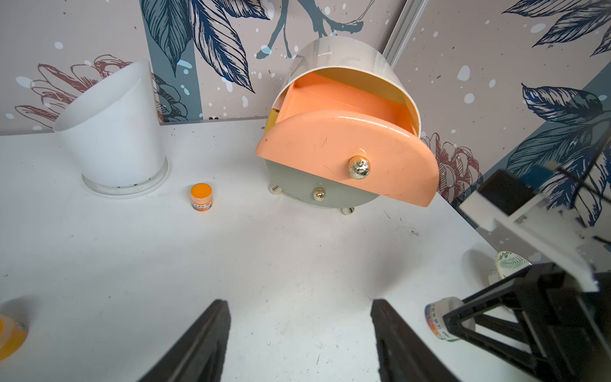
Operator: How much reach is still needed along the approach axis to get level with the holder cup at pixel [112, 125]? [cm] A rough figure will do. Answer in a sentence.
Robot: The fingertips would draw level with the holder cup at pixel [112, 125] after a forward move of 20 centimetres.
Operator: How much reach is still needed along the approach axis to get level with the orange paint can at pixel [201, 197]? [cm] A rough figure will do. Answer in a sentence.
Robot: The fingertips would draw level with the orange paint can at pixel [201, 197] after a forward move of 24 centimetres.
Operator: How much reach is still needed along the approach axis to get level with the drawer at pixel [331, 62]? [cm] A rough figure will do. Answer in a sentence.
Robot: The fingertips would draw level with the drawer at pixel [331, 62] after a forward move of 24 centimetres.
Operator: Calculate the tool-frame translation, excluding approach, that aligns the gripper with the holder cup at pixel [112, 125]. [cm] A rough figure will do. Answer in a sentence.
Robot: The sideways and vertical offset from the gripper's axis to the holder cup at pixel [112, 125] is 23 centimetres left and 3 centimetres up.
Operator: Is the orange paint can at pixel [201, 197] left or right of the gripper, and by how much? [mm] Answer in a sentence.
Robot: Lining my fingers up with the orange paint can at pixel [201, 197] takes a sideways move of 162 millimetres left.
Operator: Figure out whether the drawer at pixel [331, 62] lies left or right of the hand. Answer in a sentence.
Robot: Measured against the claw, the drawer at pixel [331, 62] lies right.
